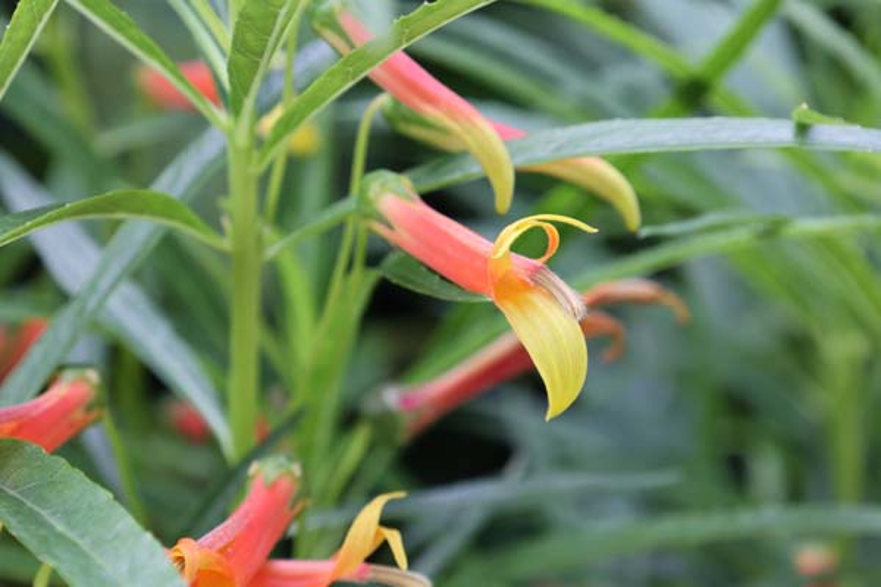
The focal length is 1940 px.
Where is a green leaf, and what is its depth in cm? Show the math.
Position in the image: (423, 279)
Opposite edges: (382, 261), (483, 301)
Span in the image = sqrt((483 - 382)**2 + (301 - 261)**2) = 109 px
True span ~ 1.2 cm
Depth = focal length * true span / span in the image = 1940 * 1.2 / 109 = 21.4 cm
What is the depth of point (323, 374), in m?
0.24
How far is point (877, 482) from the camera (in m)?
0.36
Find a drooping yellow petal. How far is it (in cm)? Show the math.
Position in the image: (542, 310)
Opposite edges: (517, 220), (568, 405)
Span in the image = sqrt((568 - 517)**2 + (405 - 220)**2) = 192 px
True span ~ 1.9 cm
Depth = focal length * true span / span in the image = 1940 * 1.9 / 192 = 19.2 cm
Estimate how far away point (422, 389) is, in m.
0.28
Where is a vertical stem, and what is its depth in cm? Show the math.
Position in the image: (243, 288)
Opposite edges: (243, 455), (245, 118)
Span in the image = sqrt((245 - 243)**2 + (455 - 118)**2) = 337 px
True span ~ 4.0 cm
Depth = focal length * true span / span in the image = 1940 * 4.0 / 337 = 23.0 cm
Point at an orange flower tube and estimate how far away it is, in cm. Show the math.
Position in the image: (517, 358)
Opposite edges: (385, 408), (667, 291)
Span in the image = sqrt((667 - 385)**2 + (408 - 291)**2) = 305 px
True span ~ 4.3 cm
Depth = focal length * true span / span in the image = 1940 * 4.3 / 305 = 27.4 cm
